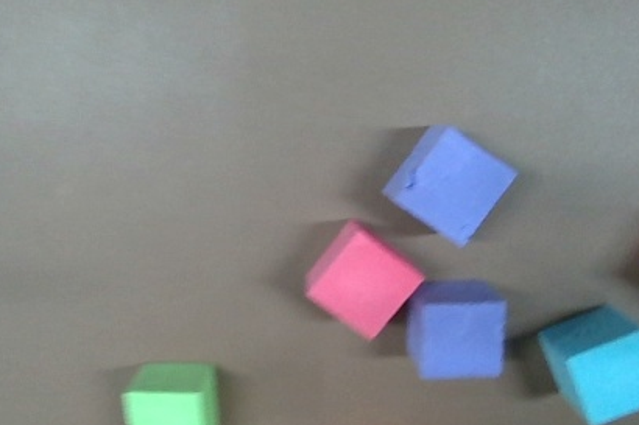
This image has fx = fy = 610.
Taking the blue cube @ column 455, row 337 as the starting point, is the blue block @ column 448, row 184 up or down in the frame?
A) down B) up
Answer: B
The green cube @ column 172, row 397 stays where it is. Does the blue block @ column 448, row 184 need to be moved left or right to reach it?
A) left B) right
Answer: A
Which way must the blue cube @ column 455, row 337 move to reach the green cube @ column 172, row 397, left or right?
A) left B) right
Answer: A
